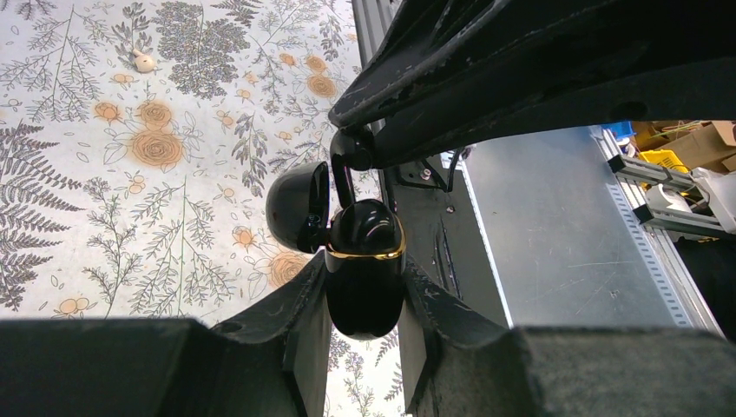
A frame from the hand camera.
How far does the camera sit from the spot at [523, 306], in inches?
17.5
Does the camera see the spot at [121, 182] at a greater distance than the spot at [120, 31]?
no
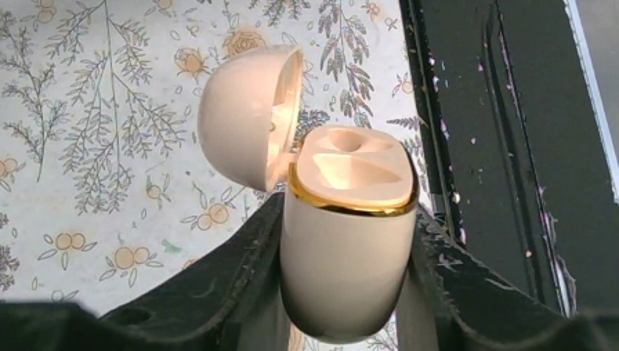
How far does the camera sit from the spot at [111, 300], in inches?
14.3
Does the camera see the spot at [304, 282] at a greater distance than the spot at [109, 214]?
no
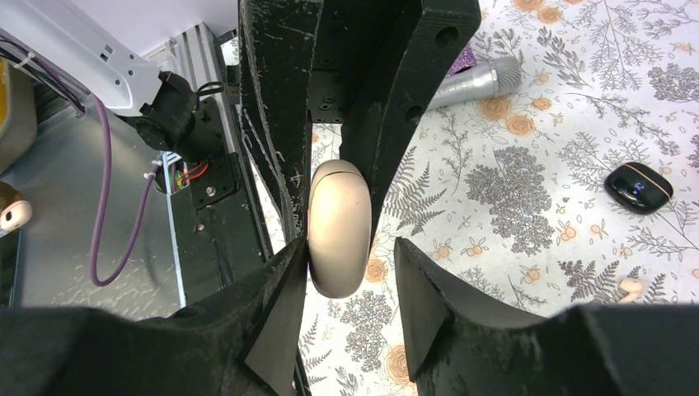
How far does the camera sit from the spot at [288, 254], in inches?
4.7
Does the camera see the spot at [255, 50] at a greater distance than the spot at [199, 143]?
no
